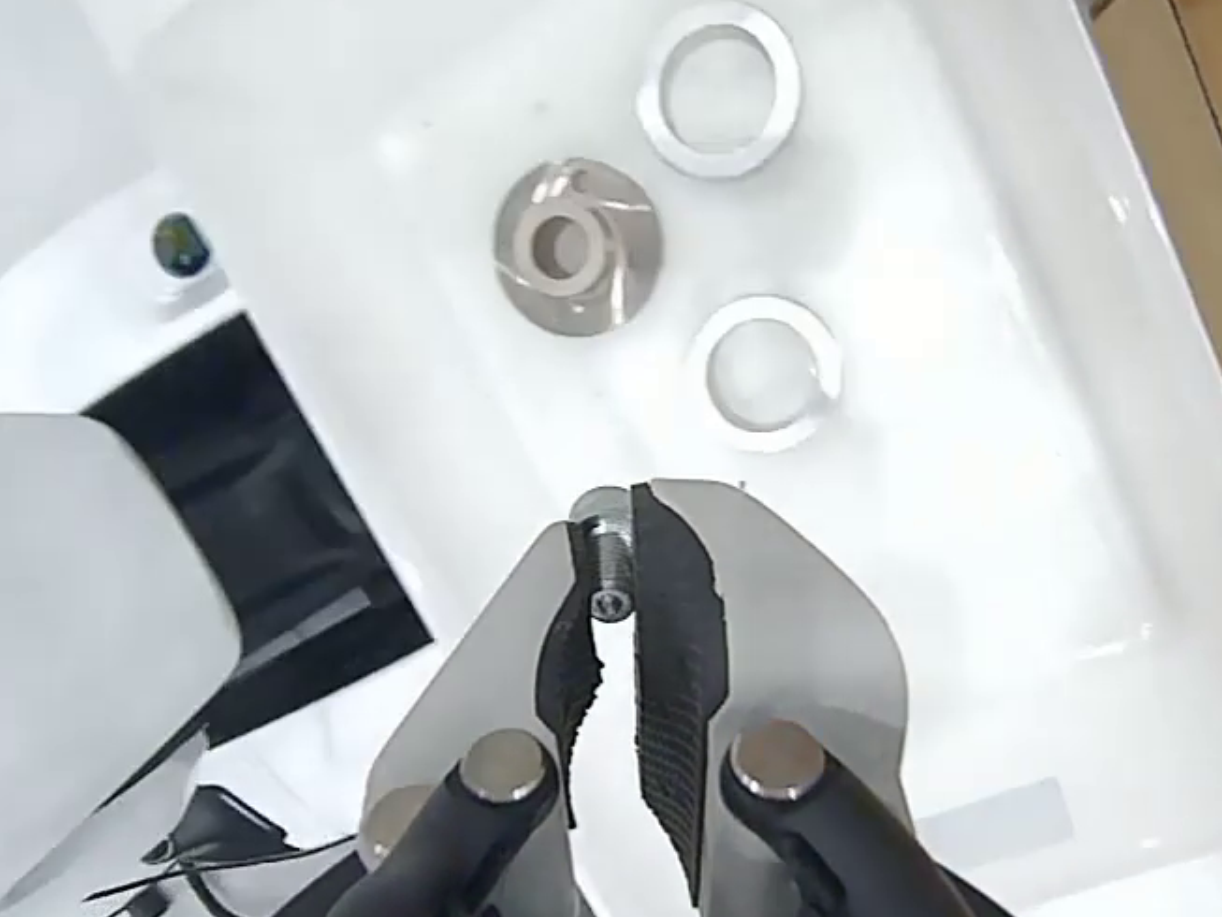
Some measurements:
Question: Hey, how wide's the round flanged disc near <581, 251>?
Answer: 5.3 cm

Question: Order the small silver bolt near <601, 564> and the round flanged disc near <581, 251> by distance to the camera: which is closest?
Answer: the small silver bolt

